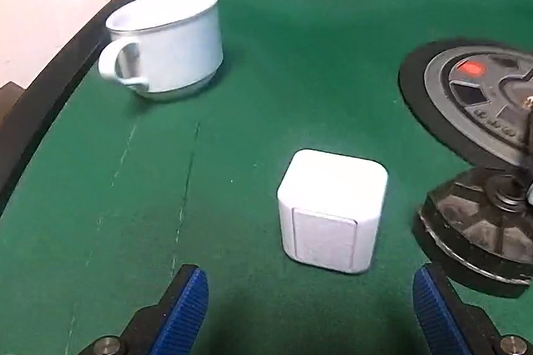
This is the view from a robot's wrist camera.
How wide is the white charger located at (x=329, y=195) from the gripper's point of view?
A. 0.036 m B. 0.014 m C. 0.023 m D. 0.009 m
A.

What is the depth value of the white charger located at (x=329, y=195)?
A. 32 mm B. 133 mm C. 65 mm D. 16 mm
B.

